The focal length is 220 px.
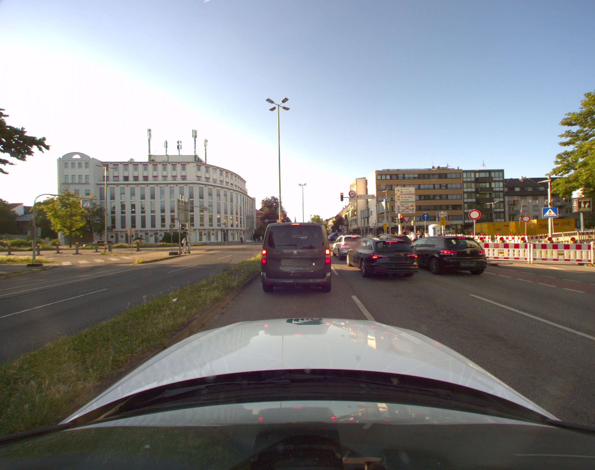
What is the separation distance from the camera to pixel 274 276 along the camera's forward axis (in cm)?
563

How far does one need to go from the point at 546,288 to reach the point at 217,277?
9.46m

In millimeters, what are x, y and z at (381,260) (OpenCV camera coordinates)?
(2649, 864, 7391)

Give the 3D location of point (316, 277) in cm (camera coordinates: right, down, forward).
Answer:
(37, 108, 553)

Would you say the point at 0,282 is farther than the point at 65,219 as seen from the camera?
No

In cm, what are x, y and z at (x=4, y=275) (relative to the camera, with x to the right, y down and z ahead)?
(-1555, 214, 1163)

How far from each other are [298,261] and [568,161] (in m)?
22.8

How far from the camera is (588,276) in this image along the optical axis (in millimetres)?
7807

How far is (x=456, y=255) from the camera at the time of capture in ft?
26.0

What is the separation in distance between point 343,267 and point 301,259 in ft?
17.8

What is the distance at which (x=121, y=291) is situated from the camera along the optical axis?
6713mm

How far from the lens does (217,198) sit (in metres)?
62.7

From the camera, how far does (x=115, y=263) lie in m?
17.2

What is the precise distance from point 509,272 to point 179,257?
2146cm

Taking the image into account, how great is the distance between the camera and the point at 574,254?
13.1 meters

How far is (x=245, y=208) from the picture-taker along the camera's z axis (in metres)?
74.8

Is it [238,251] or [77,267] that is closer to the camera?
[77,267]

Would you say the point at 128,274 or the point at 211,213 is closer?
the point at 128,274

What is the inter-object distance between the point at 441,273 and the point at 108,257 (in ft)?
100

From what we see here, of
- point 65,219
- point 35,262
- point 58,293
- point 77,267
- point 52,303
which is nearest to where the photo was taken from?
point 52,303

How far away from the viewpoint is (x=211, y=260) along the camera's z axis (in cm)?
1534

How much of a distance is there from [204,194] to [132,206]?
73.7 ft

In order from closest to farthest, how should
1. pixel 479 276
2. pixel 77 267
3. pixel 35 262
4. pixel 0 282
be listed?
pixel 479 276 → pixel 0 282 → pixel 77 267 → pixel 35 262
